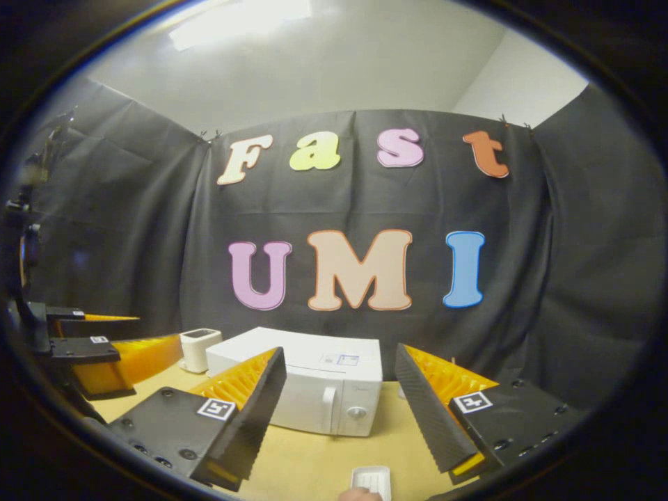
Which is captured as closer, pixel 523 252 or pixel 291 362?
pixel 291 362

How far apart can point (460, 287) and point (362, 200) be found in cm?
50.9

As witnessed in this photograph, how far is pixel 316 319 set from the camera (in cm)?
74.0

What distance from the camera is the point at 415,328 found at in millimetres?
685

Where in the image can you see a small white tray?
(371, 480)

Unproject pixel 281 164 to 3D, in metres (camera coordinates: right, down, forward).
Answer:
(-0.231, -0.429, 0.895)

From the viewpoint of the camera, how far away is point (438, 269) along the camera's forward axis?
0.71 m

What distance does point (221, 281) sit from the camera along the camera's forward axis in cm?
85.4

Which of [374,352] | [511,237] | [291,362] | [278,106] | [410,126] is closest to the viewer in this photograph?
[291,362]

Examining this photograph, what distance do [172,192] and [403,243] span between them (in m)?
1.16

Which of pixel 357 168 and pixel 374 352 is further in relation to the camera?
pixel 357 168

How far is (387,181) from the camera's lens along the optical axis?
31.51 inches

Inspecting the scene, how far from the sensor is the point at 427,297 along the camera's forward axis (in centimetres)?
70.0

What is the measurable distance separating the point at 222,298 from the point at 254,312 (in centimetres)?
17.2

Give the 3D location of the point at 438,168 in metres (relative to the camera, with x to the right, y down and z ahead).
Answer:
(0.415, -0.372, 0.762)

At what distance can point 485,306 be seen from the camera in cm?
66.1

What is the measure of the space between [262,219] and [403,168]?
612mm

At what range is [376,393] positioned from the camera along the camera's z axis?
34.4 cm
